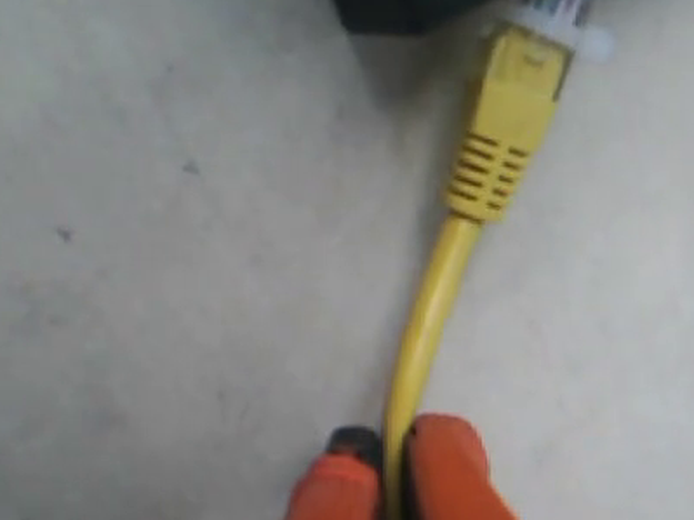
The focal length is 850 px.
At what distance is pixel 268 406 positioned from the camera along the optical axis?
0.130 meters

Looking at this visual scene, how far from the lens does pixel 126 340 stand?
11.9 cm

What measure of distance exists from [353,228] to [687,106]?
0.064m

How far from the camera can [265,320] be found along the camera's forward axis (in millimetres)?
126

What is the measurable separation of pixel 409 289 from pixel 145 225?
1.65 inches

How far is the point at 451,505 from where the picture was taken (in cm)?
9.2

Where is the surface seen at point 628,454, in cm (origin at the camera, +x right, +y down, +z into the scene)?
(5.4, 3.7, 16.1)

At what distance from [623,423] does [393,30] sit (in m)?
0.094

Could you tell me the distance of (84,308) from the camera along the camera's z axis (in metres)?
0.116

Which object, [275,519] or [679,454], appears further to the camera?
[679,454]

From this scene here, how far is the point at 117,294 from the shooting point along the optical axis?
0.117 m

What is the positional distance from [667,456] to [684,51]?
0.077 m

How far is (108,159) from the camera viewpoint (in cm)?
11.2

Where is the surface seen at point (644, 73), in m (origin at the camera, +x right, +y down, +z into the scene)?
(0.049, -0.031, 0.141)

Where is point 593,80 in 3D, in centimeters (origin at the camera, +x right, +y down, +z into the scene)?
(4.0, -2.9, 13.7)

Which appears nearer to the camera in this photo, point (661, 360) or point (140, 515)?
point (140, 515)

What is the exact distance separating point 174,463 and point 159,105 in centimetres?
5.1

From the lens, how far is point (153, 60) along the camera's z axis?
0.111 m

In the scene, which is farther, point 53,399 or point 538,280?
point 538,280

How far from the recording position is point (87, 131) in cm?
11.0

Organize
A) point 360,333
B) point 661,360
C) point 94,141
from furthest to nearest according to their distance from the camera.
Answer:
point 661,360 → point 360,333 → point 94,141

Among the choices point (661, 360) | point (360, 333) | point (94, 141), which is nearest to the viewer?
point (94, 141)

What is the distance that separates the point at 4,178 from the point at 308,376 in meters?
0.051
